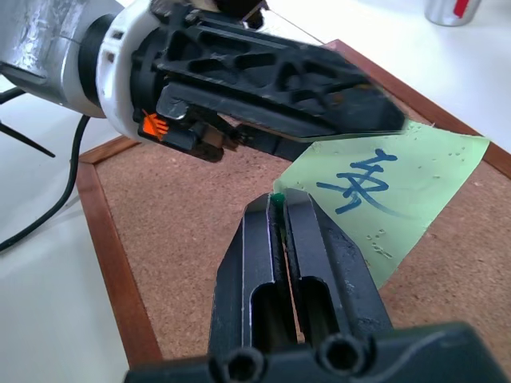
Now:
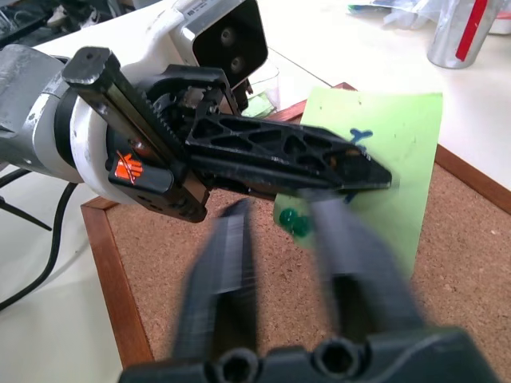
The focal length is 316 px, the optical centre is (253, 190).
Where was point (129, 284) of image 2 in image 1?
[118, 233]
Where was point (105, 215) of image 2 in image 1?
[95, 169]
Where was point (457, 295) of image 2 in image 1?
[436, 242]
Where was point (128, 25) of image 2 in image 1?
out of view
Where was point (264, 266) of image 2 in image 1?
hidden
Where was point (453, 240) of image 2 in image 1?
hidden
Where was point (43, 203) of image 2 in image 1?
[33, 158]
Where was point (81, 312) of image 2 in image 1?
[71, 258]
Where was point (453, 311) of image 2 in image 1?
[431, 257]
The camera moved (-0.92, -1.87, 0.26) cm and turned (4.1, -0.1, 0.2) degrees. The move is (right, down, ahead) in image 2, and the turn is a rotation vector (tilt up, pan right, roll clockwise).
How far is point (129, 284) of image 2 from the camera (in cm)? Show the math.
Same point in image 1: (118, 233)
Lens distortion: small
With the camera's turn undone = (118, 233) rotated by (-4.1, 0.1, -0.2) degrees = (117, 257)
Shift in y = 257 - 284 = -27 px
Pixels from centre = 257 - 190 = 67 px
Depth = (focal length * move down - pixels from centre * move ahead) / shift = (316 * (-1.87) - 67 * 0.26) / (-27) = (-590.92 - 17.42) / (-27) = -608.34 / (-27) = 22.5 cm
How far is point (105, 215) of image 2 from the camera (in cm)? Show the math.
Same point in image 1: (95, 169)
Lens distortion: small
With the camera's turn undone = (95, 169) rotated by (-4.1, 0.1, -0.2) degrees = (96, 192)
Shift in y = 192 - 215 = -23 px
Pixels from centre = 192 - 190 = 2 px
Depth = (focal length * move down - pixels from centre * move ahead) / shift = (316 * (-1.87) - 2 * 0.26) / (-23) = (-590.92 - 0.52) / (-23) = -591.44 / (-23) = 25.7 cm
